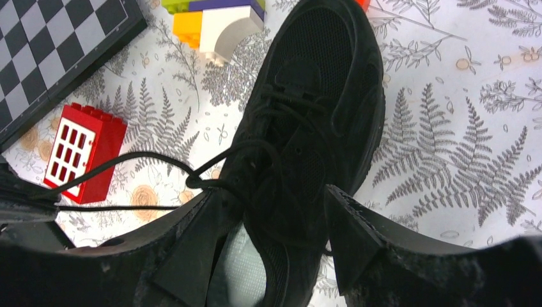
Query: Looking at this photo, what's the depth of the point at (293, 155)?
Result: 17.0 cm
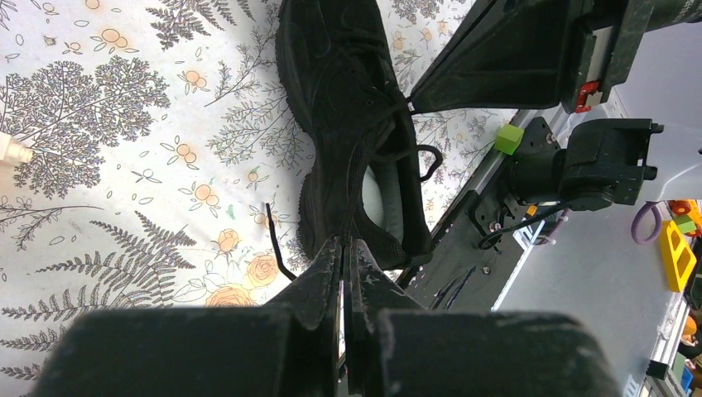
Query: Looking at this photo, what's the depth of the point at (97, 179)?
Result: 25.4 cm
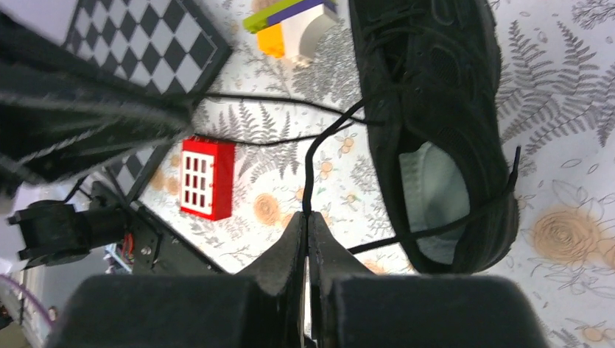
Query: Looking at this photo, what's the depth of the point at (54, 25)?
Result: 58.4 cm
